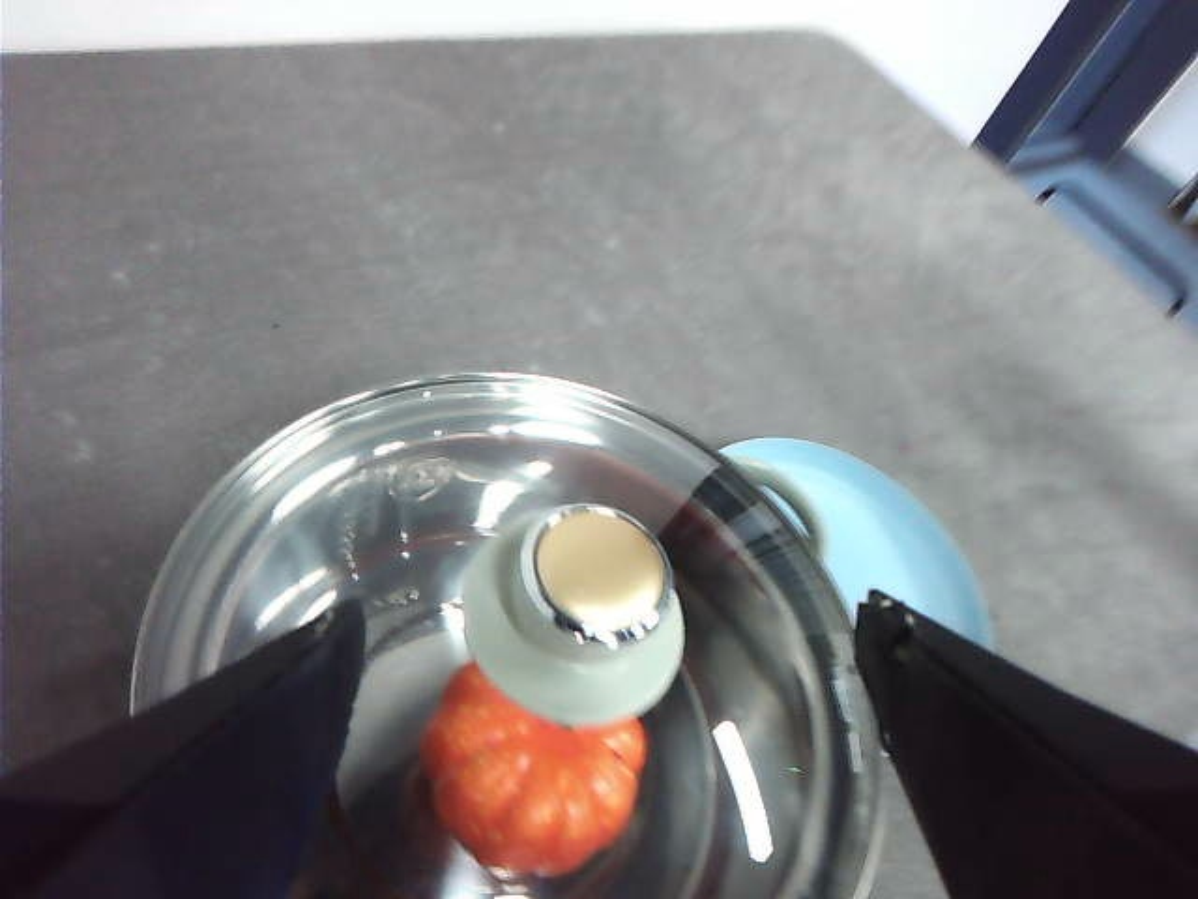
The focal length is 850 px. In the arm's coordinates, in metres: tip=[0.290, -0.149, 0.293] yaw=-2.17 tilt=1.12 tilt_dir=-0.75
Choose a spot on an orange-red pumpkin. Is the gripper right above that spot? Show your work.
Orange-red pumpkin: at (532, 787)
Going straight down, the gripper lands: below the picture
Gap right in the picture ≈ 0.019 m
Gap up in the picture ≈ 0.035 m
Picture right, in the arm's axes = (cos(yaw), sin(yaw)) = (cos(-2.17), sin(-2.17)) = (-0.564, -0.826)
Picture up, in the arm's axes = (-sin(yaw), cos(yaw)) = (0.826, -0.564)
Move = gap right × picture right + gap up × picture up = 0.019 × (-0.564, -0.826) + 0.035 × (0.826, -0.564) = (0.018, -0.035) m
Goal = tip + move = (0.290, -0.149) + (0.018, -0.035) = (0.308, -0.184) m
Length of the move = √(0.018² + (-0.035)²) = 0.039 m
Lined up (within 0.02 m)? 0.039 ≥ 0.02, so no
